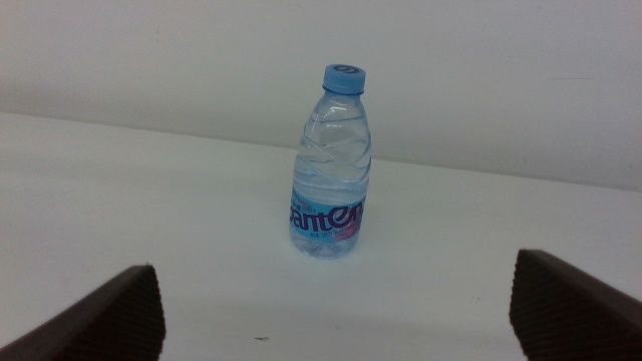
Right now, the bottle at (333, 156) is 231 millimeters from the gripper tips.
